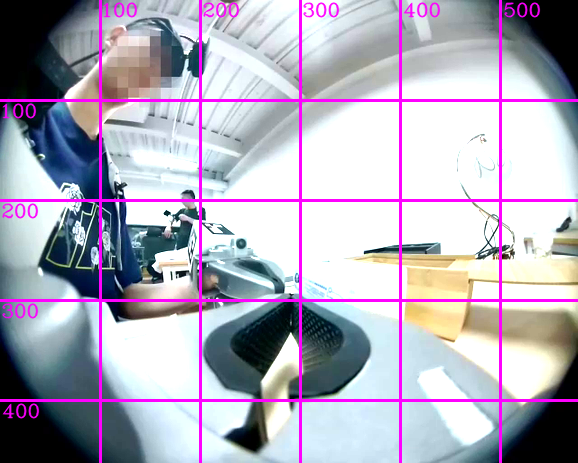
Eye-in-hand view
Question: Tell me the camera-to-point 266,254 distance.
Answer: 225 cm

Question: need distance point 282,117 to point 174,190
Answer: 370 cm

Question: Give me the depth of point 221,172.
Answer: 391 cm

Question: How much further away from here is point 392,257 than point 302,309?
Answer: 22 cm

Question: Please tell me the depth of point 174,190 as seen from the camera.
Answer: 333 cm

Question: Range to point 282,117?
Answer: 193 cm

